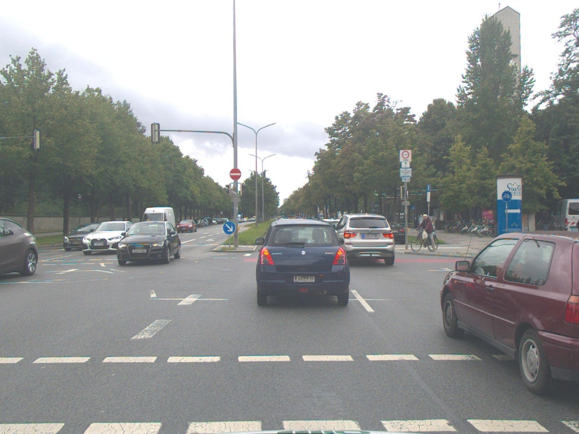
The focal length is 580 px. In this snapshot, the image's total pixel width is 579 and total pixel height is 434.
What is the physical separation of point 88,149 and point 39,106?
4195 mm

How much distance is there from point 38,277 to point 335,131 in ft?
173

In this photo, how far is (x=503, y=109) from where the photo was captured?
2298 inches

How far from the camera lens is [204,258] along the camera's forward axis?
22.1 metres

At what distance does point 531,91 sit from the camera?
60.3 metres

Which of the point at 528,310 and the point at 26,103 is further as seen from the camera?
the point at 26,103

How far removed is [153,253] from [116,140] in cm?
3248

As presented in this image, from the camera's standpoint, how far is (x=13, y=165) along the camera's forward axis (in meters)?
38.8

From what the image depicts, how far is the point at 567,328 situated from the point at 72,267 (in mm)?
17415

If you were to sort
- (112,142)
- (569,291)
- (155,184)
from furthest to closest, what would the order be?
(155,184)
(112,142)
(569,291)

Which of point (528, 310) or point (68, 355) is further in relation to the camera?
point (68, 355)

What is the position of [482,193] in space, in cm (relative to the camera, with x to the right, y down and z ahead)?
(1459, -168, 4408)

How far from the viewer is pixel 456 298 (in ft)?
24.7

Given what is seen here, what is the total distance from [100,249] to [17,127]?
19.5 meters

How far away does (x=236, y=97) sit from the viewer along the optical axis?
29.6 metres

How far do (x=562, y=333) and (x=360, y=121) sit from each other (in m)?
48.9

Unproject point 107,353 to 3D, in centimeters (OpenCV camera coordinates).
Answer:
(-207, 148, 668)

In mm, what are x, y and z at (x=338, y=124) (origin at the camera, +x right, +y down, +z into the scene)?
(5553, -9927, 65587)

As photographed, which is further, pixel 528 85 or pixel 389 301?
pixel 528 85

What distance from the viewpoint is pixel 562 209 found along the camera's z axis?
34.5 m

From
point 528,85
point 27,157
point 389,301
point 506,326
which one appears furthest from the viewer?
point 528,85

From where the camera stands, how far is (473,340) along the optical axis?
7.13 m

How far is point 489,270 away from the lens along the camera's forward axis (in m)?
6.77
